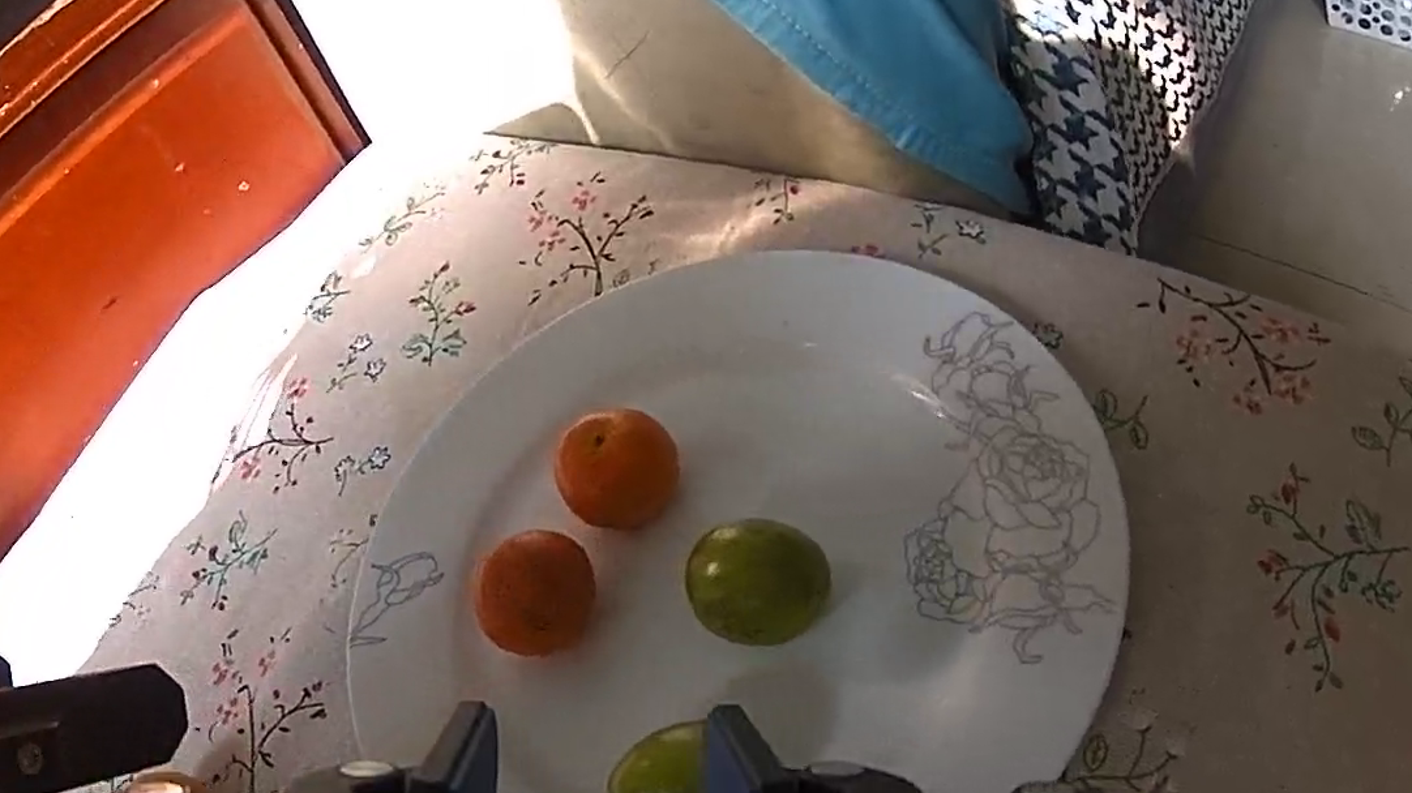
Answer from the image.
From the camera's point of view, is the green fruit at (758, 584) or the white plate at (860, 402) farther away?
the white plate

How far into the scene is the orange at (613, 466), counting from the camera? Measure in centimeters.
24.8 centimetres

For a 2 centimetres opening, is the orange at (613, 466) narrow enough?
no

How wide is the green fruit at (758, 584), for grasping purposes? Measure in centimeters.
3.3 centimetres

